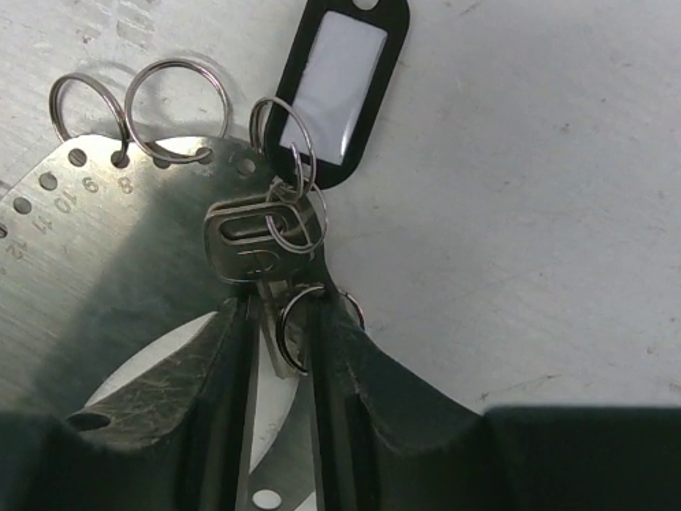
the white label seen at (348, 41) major axis length:
2.8 cm
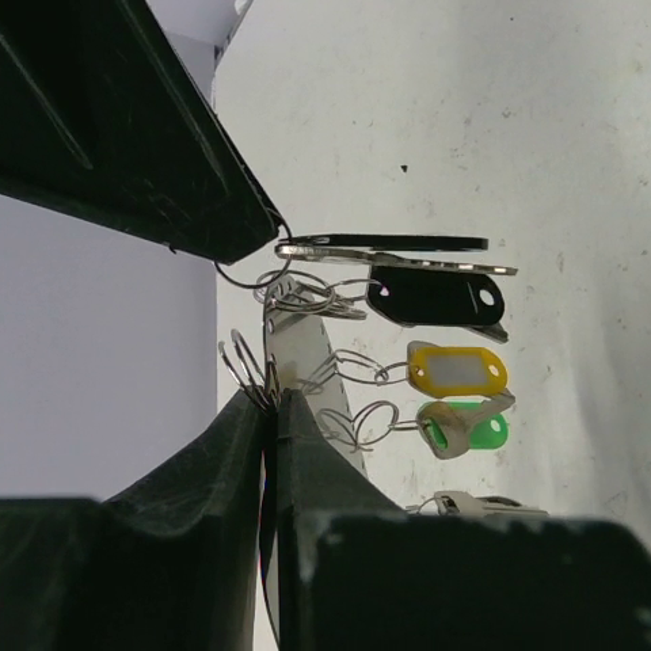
the yellow-tagged key major axis length:
3.8 cm
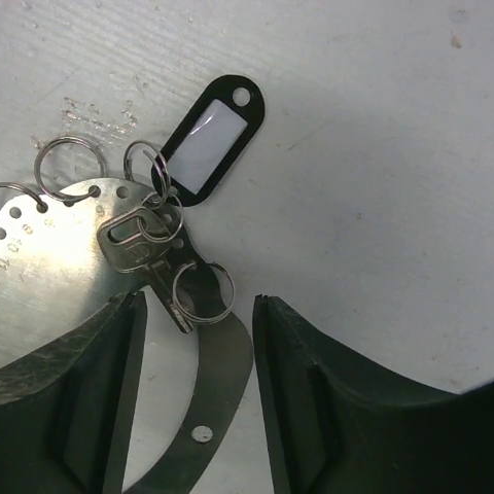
the black tag major axis length:
4.4 cm
